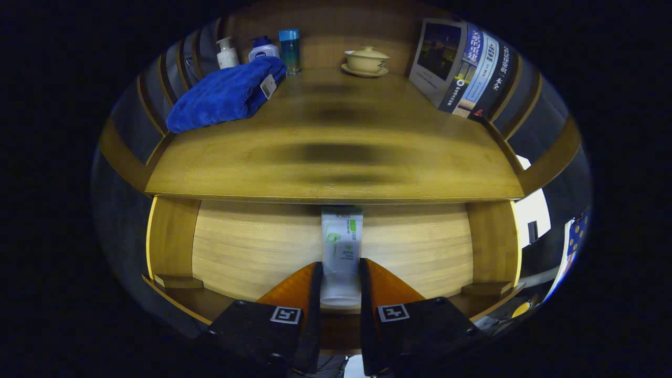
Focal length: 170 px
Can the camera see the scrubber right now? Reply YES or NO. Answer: NO
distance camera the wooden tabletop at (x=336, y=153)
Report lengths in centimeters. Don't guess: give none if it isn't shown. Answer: 16.3 cm
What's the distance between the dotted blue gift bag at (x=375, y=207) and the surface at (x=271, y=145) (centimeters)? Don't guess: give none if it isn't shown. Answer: none
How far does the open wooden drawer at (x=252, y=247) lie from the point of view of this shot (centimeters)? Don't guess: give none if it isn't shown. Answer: 23.6 cm
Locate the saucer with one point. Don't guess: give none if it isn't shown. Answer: (x=364, y=74)
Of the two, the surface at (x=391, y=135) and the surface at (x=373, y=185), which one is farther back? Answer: the surface at (x=391, y=135)
